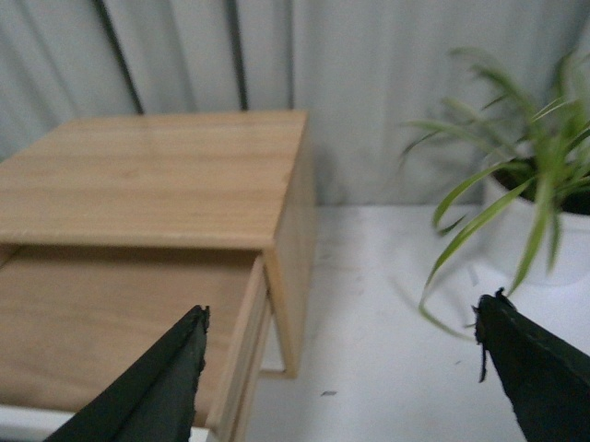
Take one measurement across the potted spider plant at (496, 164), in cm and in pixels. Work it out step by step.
True size ≈ 27.7 cm
Edges: (496, 60), (496, 263)
Size in pixels = 263 − 60 = 203 px
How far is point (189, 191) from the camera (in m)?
0.348
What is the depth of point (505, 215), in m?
0.470
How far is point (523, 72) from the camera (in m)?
0.490
